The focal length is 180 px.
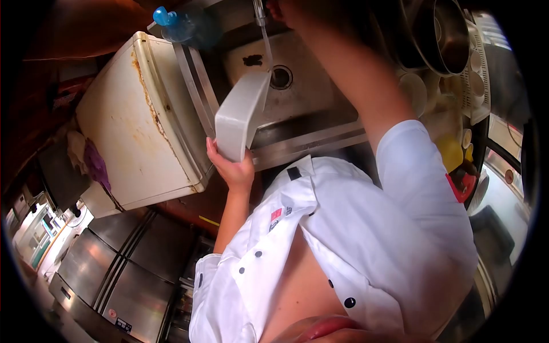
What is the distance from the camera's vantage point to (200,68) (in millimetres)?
490

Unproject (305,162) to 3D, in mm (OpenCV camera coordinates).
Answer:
(117, -4, 555)

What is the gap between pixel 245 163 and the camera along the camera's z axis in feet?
1.353

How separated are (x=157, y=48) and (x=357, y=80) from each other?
619 mm

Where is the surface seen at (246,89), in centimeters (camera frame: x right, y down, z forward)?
(-5.4, -17.9, 39.3)

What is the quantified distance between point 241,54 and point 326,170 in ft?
2.022

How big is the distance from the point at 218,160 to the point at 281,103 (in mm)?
499

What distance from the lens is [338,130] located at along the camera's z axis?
0.577 meters

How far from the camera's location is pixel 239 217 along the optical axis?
436 mm

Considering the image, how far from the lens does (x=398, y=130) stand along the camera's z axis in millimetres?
175

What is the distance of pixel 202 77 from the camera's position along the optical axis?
0.504 meters

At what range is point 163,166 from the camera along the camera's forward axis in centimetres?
50.3

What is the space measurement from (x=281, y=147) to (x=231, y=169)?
267 millimetres

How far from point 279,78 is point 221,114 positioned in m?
0.508

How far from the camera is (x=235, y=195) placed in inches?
17.40

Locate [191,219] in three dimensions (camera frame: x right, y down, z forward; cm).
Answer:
(-93.9, 68.2, 191.0)

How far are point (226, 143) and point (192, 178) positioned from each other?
0.226 metres

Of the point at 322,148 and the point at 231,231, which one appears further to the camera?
the point at 322,148

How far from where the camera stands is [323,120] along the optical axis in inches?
30.96
